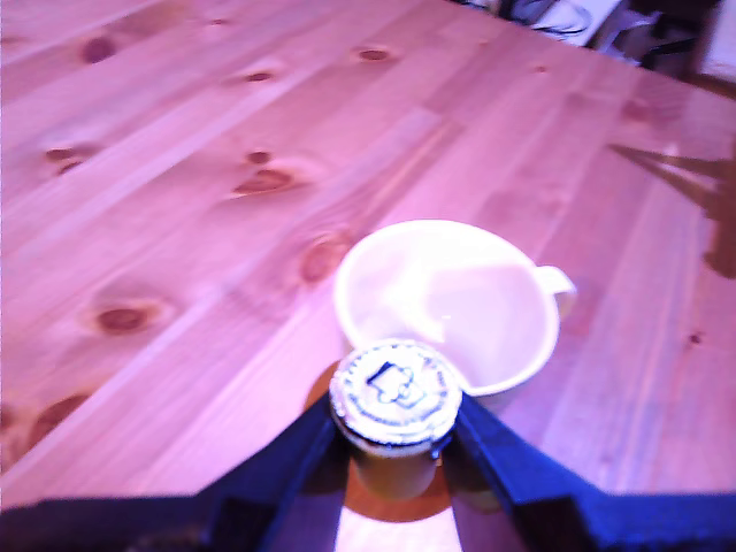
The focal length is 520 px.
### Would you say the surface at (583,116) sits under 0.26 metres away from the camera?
No

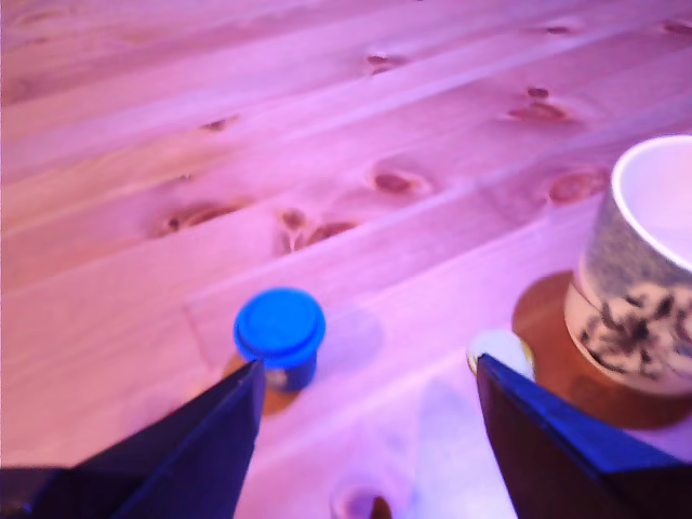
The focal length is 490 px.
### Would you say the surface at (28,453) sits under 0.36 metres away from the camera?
Yes

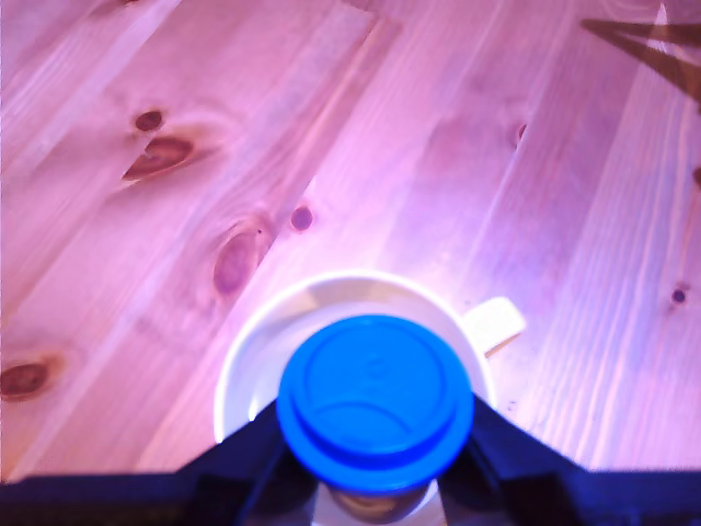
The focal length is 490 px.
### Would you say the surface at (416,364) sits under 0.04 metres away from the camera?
No

